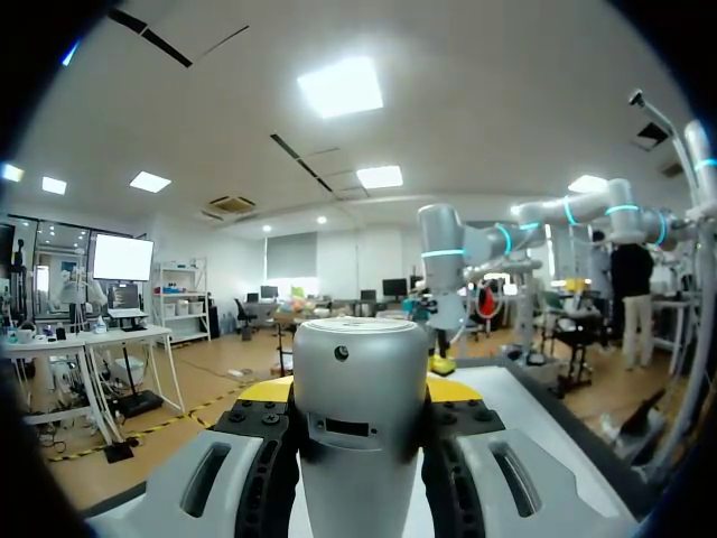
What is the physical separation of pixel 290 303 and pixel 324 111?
186.1 centimetres

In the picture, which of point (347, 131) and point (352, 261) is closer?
point (347, 131)

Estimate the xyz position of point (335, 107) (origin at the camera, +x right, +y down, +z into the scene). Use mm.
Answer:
(-246, -1467, 1652)

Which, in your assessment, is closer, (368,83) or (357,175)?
(368,83)

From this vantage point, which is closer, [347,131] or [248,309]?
[347,131]

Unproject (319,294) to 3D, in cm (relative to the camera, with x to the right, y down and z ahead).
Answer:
(-104.0, 39.5, 550.8)

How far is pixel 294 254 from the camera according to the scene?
568.0 cm

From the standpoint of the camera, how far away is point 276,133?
2.02 metres

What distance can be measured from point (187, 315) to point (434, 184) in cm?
494.7

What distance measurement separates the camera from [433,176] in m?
3.24

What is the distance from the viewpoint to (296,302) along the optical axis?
7.528 feet

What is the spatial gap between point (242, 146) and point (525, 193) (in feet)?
14.96

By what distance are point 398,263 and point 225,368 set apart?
4.00 metres

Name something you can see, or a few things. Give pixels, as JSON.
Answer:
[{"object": "probe", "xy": [361, 426]}]

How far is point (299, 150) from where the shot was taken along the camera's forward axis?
2.42 metres

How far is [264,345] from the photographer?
396.6 centimetres

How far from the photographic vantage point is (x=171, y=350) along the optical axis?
2.94 m

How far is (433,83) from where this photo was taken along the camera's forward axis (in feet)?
4.65
